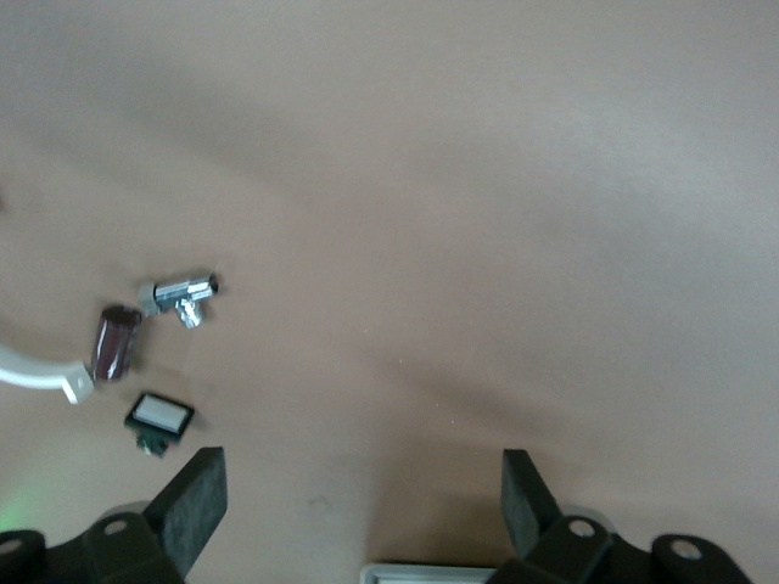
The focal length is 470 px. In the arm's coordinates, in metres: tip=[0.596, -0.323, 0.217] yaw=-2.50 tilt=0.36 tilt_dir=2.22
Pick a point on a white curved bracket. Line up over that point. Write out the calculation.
White curved bracket: pixel (20, 370)
Going straight down, the gripper lands at: (378, 253)
Gap right in the image: about -0.311 m
Gap up in the image: about -0.099 m
Image right, in the arm's axes = (cos(yaw), sin(yaw)) = (cos(-2.50), sin(-2.50)) = (-0.801, -0.598)
Image up, in the arm's axes = (-sin(yaw), cos(yaw)) = (0.598, -0.801)
Move = gap right * image right + gap up * image up = -0.311 * (-0.801, -0.598) + (-0.099) * (0.598, -0.801) = (0.190, 0.265) m
Goal = tip + move = (0.596, -0.323) + (0.190, 0.265) = (0.786, -0.058) m
Distance to move = sqrt(0.190^2 + 0.265^2) = 0.326 m
Already lined up (within 0.02 m)? 0.326 >= 0.02, so no
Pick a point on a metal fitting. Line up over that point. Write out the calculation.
Metal fitting: pixel (183, 295)
Going straight down, the gripper lands at: (378, 253)
Gap right in the image: about -0.151 m
Gap up in the image: about -0.025 m
Image right, in the arm's axes = (cos(yaw), sin(yaw)) = (cos(-2.50), sin(-2.50)) = (-0.801, -0.598)
Image up, in the arm's axes = (-sin(yaw), cos(yaw)) = (0.598, -0.801)
Move = gap right * image right + gap up * image up = -0.151 * (-0.801, -0.598) + (-0.025) * (0.598, -0.801) = (0.106, 0.110) m
Goal = tip + move = (0.596, -0.323) + (0.106, 0.110) = (0.702, -0.213) m
Distance to move = sqrt(0.106^2 + 0.110^2) = 0.153 m
Already lined up (within 0.02 m)? 0.153 >= 0.02, so no
